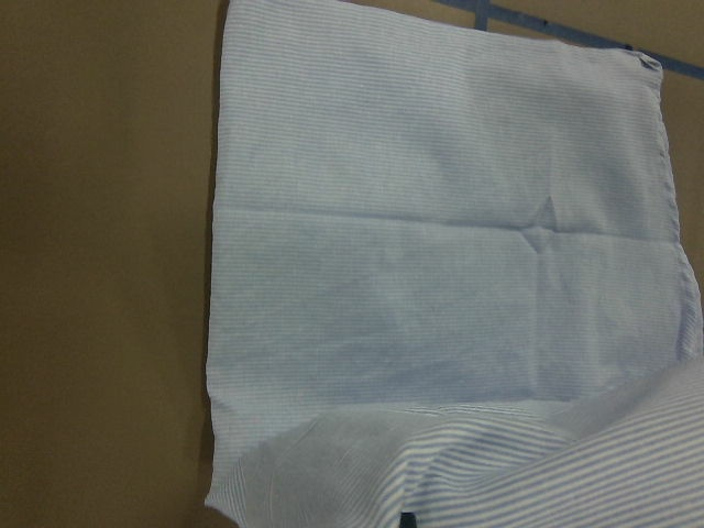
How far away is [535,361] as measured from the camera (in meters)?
0.339

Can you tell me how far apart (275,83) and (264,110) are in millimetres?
18

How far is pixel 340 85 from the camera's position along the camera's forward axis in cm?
30.8

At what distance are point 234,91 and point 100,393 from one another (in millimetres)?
181

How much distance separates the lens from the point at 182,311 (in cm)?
28.8

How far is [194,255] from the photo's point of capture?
291 mm

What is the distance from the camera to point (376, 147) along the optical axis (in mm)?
312

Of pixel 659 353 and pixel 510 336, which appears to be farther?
pixel 659 353

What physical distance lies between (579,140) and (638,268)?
10.4cm

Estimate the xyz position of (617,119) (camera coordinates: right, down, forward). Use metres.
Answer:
(0.191, -0.107, 0.369)

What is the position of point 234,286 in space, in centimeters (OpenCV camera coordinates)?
(-6.6, 1.1, 28.6)

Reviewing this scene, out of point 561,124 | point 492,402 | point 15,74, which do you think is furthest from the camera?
point 561,124

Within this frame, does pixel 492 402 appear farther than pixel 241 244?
Yes

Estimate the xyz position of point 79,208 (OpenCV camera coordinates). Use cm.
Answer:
(-14.9, -3.2, 27.9)

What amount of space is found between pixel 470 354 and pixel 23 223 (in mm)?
267

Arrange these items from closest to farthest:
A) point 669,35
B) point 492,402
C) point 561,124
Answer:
point 492,402, point 561,124, point 669,35

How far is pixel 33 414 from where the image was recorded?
268 millimetres

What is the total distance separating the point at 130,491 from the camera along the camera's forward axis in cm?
27.8

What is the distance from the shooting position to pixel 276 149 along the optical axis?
0.294 m

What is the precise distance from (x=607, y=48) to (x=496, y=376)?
0.835 ft

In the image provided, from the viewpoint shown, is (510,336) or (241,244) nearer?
(241,244)

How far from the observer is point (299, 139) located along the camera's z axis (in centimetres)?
29.9

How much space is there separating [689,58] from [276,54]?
1.096ft
